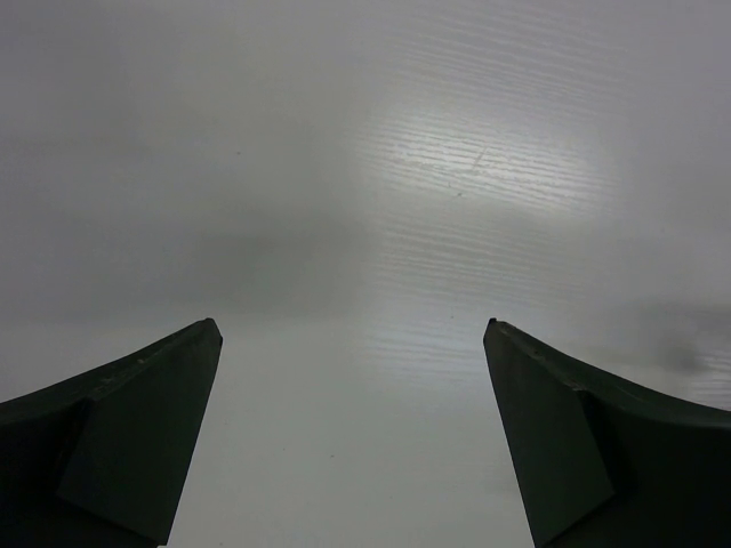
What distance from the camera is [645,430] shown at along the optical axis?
64 mm

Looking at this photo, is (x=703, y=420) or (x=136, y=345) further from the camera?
(x=136, y=345)

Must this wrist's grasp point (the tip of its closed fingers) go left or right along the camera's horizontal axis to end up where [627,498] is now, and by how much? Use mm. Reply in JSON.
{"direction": "right", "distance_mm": 47}

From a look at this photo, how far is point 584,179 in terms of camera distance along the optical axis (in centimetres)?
25.0

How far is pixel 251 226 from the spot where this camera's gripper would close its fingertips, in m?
0.109

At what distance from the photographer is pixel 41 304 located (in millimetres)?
231

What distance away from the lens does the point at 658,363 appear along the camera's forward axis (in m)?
0.300

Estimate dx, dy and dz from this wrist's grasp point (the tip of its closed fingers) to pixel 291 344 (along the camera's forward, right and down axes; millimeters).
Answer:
(108, -38, 21)

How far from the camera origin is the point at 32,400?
8.3cm

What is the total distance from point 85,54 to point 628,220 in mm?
295

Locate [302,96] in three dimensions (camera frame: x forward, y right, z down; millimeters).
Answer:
(216, -33, -86)

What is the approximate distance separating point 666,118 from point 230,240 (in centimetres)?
24.7

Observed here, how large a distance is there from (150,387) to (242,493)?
0.218 meters

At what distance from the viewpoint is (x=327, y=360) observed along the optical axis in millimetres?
264

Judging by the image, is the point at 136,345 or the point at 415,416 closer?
the point at 136,345

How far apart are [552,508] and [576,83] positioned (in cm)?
21.4

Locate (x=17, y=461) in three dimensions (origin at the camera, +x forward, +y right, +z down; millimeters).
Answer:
(66, -52, 28)

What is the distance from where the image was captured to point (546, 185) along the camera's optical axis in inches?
9.77

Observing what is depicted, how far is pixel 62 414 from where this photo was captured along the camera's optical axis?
0.247 ft

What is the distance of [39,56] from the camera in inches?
7.70

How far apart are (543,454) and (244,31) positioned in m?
0.208

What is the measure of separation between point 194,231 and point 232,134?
0.174 feet

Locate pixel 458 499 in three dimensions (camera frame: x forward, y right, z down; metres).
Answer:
(0.314, 0.063, 0.159)

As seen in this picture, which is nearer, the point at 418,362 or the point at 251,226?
the point at 251,226

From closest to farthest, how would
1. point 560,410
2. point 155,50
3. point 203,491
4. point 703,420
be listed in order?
point 703,420
point 560,410
point 155,50
point 203,491

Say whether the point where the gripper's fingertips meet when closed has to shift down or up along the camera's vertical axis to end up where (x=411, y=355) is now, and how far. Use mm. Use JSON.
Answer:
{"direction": "down", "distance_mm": 30}

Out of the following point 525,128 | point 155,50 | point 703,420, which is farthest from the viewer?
point 525,128
